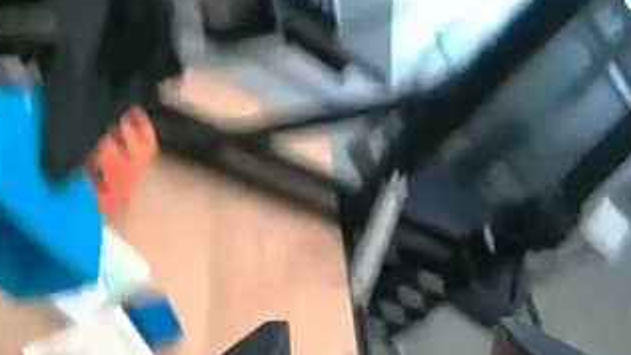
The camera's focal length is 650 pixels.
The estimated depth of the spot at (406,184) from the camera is 78.9 centimetres.
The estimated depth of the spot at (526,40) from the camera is 65.9 centimetres.
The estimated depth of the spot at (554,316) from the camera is 279.1 centimetres.
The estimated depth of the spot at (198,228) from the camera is 68.0 centimetres.
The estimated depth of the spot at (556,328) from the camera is 271.3 centimetres.
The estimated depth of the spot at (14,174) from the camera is 18.4 centimetres.
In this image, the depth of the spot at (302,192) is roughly 81.1 centimetres.
